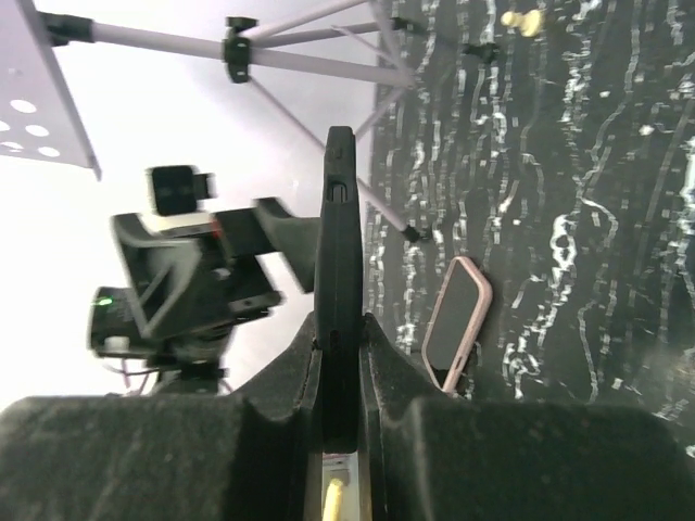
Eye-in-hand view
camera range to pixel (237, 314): 0.310m
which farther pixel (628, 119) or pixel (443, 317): Pixel (443, 317)
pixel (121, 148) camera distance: 0.755m
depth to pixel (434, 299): 0.548m
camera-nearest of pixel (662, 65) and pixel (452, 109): Pixel (662, 65)
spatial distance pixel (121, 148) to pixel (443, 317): 0.636m
